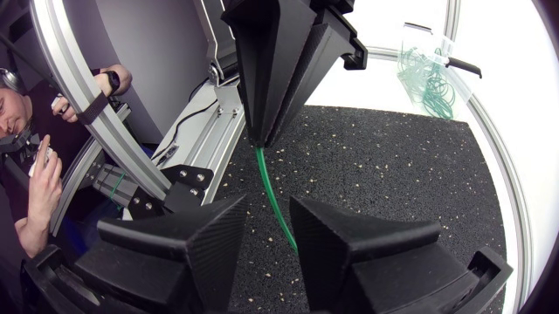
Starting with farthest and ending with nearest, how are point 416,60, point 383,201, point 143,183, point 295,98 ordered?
1. point 416,60
2. point 383,201
3. point 143,183
4. point 295,98

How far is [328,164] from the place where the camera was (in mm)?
335

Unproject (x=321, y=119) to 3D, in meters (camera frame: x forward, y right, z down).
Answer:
(0.414, 0.108, -0.058)

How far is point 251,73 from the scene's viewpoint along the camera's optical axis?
0.344 feet

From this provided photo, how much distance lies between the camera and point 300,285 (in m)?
0.213

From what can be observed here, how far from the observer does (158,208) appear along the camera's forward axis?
0.831 ft

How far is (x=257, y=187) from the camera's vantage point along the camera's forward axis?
1.074 ft

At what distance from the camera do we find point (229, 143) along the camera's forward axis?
0.378 metres

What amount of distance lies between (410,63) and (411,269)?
0.559m

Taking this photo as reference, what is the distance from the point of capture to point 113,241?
0.036 meters

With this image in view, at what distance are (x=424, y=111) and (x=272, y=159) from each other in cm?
39.6

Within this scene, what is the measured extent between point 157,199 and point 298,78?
25.0 centimetres

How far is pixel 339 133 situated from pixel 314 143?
0.185 feet

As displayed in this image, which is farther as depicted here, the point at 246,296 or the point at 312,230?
the point at 246,296

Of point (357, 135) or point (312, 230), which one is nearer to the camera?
point (312, 230)

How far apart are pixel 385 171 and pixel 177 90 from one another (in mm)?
1640

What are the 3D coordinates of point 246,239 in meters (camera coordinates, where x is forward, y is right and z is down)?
(0.269, -0.036, 0.136)

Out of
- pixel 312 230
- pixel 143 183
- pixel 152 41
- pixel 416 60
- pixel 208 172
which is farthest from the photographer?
pixel 152 41

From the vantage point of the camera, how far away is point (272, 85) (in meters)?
0.089

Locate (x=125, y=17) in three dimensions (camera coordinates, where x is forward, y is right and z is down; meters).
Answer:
(0.809, -0.945, -0.838)

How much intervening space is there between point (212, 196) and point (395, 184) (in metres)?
0.312

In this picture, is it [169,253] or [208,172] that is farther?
[208,172]

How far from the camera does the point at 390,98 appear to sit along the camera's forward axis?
0.450 meters
